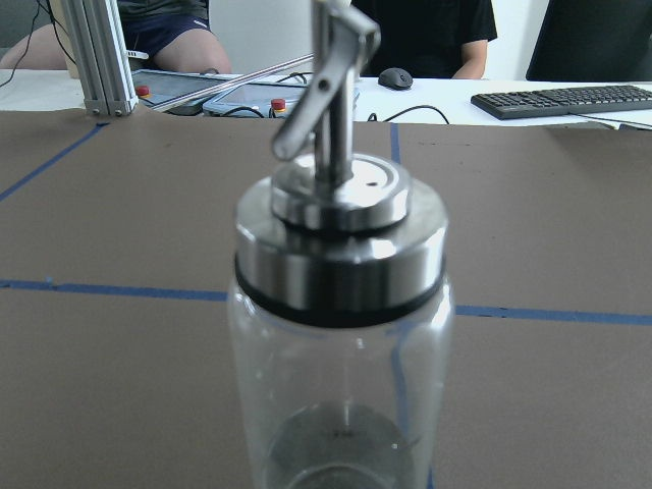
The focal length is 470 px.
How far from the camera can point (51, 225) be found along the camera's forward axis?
426 millimetres

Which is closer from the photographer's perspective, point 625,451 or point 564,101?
point 625,451

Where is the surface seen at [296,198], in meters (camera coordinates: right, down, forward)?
(-0.006, -0.009, 0.100)

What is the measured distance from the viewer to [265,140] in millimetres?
611

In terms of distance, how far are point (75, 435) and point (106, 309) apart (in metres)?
0.104

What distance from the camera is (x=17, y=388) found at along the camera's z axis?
0.271 m

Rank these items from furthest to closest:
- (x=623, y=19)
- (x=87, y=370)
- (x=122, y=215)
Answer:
(x=623, y=19), (x=122, y=215), (x=87, y=370)

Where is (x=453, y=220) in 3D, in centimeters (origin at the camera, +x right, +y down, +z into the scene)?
(11.8, -2.1, 44.0)

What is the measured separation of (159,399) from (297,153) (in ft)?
0.698

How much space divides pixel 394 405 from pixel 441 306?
0.027 meters

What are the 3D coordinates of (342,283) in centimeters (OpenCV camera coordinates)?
(0.3, 0.8, 9.4)

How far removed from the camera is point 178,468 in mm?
231

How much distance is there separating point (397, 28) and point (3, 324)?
1608 millimetres

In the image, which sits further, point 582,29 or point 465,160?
point 582,29

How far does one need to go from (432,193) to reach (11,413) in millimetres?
265

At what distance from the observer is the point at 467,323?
0.321 m

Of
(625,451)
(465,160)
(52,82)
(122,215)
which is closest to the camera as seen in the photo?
(625,451)

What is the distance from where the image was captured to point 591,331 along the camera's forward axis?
314 millimetres

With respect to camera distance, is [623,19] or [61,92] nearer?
[623,19]

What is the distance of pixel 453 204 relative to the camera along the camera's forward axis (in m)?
0.467

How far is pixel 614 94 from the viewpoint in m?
1.107

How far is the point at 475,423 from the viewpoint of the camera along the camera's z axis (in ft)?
0.831

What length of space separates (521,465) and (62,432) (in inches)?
9.29
